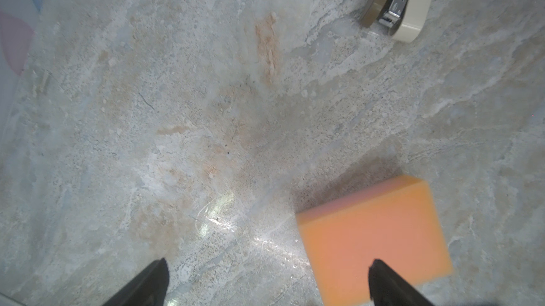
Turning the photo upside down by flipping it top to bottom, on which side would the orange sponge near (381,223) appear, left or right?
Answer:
right
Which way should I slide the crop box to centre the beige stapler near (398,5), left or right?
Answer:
right
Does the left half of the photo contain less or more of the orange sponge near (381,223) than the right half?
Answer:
less
